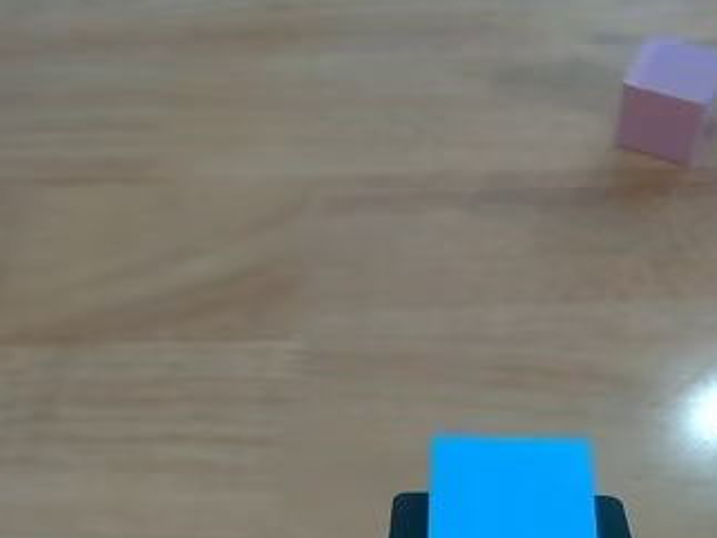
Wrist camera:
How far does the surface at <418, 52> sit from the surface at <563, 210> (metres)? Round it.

0.11

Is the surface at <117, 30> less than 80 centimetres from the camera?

Yes.

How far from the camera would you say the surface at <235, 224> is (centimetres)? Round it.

33

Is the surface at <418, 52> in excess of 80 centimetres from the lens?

No.

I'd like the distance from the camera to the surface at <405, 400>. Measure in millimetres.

269

